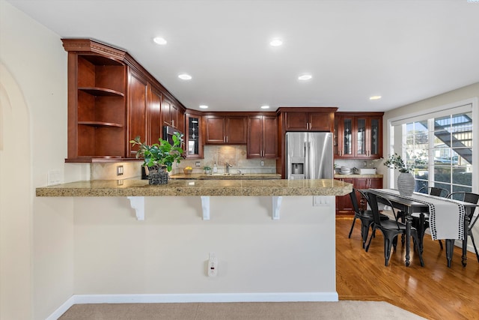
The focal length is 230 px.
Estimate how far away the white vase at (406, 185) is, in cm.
322.5
